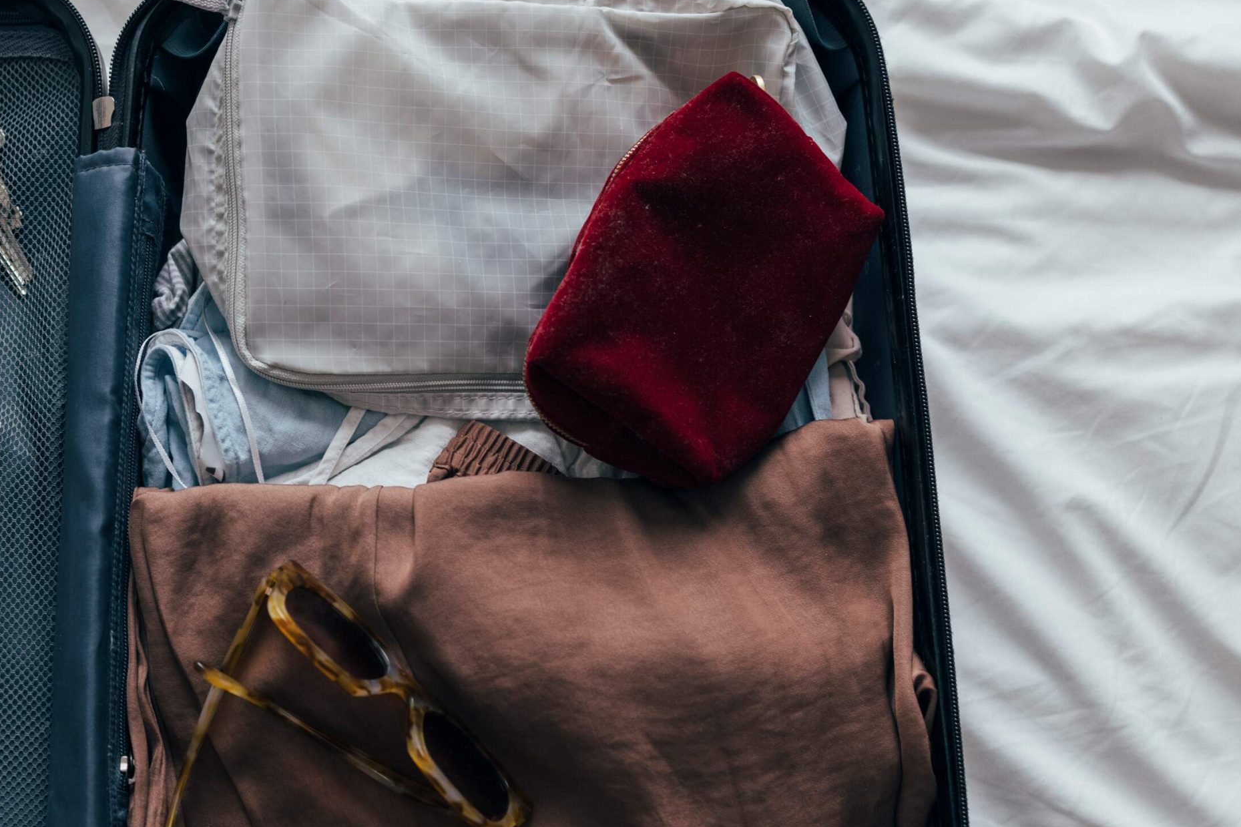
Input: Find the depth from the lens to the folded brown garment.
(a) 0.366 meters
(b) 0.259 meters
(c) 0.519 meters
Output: (c)
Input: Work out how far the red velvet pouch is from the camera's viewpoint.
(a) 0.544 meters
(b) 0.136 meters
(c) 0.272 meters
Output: (a)
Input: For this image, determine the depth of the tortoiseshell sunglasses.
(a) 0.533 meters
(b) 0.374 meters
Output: (a)
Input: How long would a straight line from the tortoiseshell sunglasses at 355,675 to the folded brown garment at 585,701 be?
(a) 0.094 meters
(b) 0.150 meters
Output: (a)
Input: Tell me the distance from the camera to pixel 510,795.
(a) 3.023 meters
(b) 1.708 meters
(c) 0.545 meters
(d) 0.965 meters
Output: (c)
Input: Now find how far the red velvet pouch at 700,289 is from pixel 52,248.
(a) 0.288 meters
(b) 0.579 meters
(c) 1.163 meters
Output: (a)
